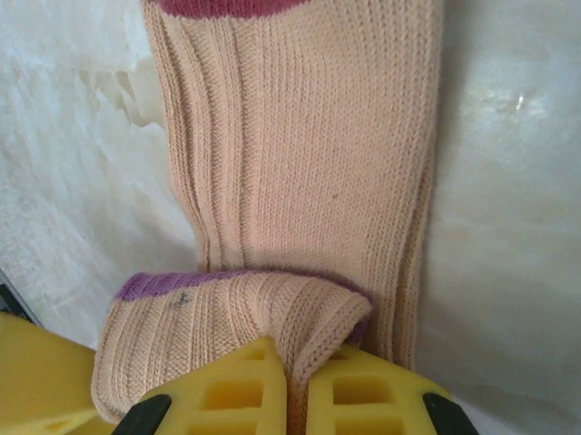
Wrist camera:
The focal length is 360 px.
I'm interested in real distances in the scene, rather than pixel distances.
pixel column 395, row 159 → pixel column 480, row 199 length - 1.9 centimeters
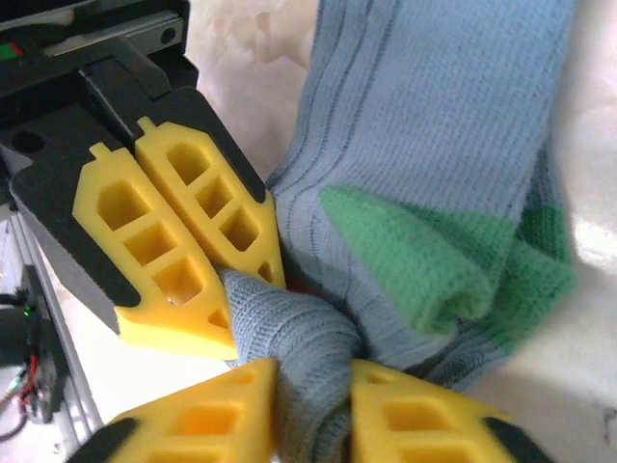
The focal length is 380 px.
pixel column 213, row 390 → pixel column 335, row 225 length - 4.8 centimeters
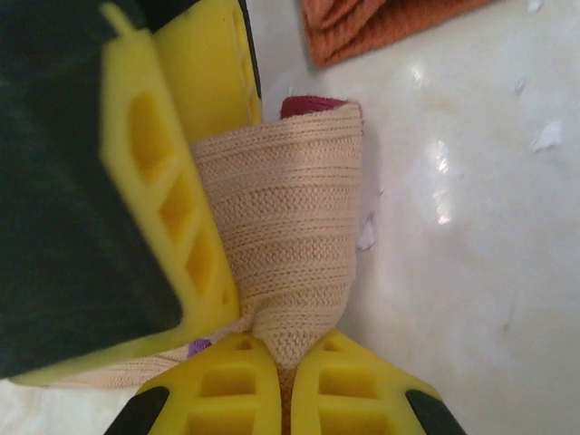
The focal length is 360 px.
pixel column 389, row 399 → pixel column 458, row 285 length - 5.0 centimeters
